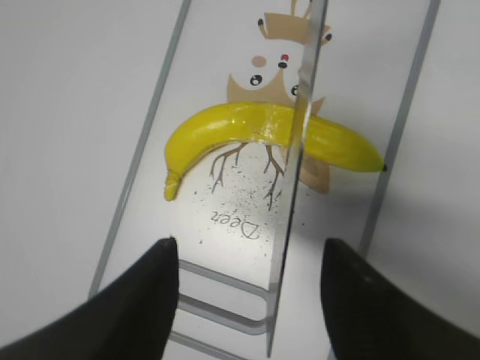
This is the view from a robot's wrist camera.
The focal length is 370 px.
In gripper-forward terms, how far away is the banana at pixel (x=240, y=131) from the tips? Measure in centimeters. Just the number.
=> 18.9
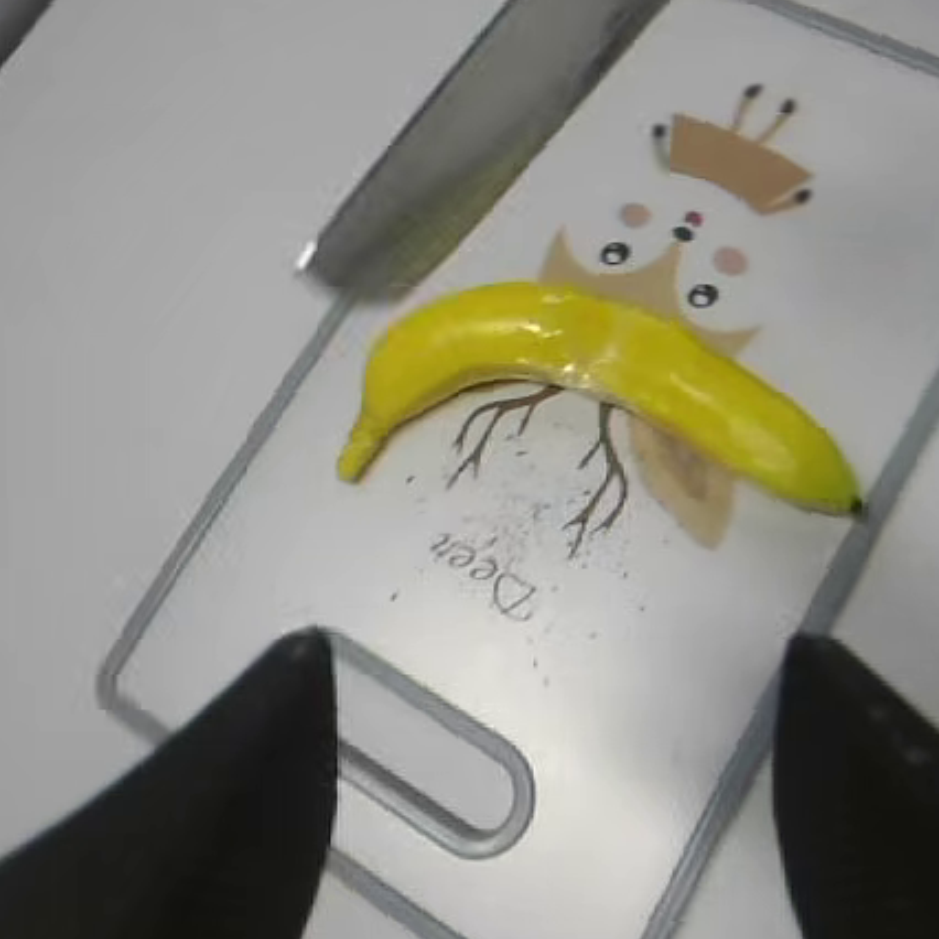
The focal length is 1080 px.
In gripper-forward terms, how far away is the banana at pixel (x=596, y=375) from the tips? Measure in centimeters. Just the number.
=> 25.2
